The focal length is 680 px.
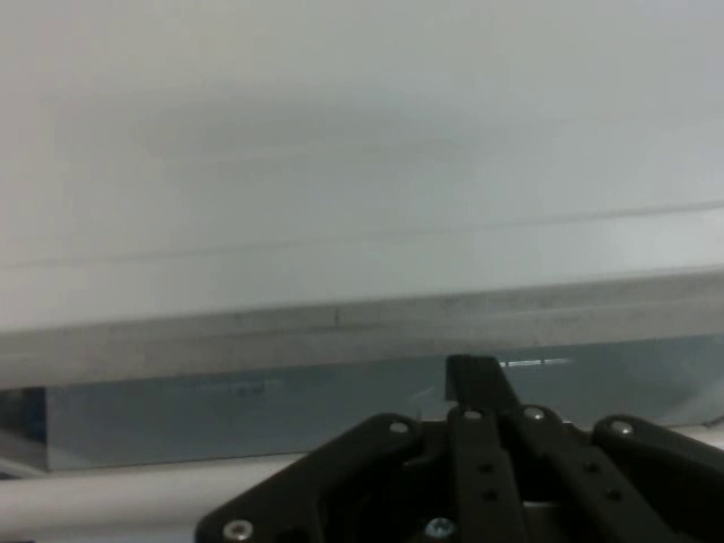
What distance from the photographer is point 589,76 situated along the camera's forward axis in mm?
222

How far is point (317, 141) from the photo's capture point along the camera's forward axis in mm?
219

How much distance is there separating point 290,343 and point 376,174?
0.059 m

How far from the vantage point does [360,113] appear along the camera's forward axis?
0.729ft

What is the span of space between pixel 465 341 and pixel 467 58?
94mm

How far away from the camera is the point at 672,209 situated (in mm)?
199

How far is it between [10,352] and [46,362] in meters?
0.011

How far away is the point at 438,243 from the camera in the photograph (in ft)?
0.655

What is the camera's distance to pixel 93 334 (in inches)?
7.95

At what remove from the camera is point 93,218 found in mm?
212

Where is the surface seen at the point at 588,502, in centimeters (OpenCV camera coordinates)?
(3.3, 3.4, 10.1)

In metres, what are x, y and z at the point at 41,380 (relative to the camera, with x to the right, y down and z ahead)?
(-0.105, 0.036, 0.225)

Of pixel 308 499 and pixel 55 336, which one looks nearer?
pixel 308 499

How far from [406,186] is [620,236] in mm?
64

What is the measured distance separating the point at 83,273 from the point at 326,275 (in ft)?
0.238

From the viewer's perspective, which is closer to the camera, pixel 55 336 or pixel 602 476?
pixel 602 476

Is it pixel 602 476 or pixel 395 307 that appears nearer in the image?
pixel 602 476

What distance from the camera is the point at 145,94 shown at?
0.232 metres

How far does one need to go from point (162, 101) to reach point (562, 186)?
0.133 metres

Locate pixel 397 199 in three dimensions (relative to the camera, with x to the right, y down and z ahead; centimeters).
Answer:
(1.1, -2.2, 20.7)

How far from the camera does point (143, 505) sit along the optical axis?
0.194 metres
